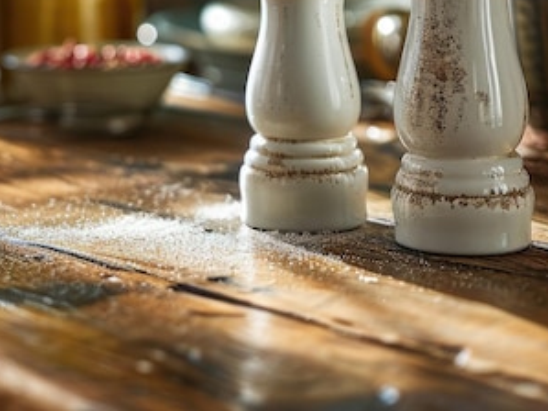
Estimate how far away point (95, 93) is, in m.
1.27
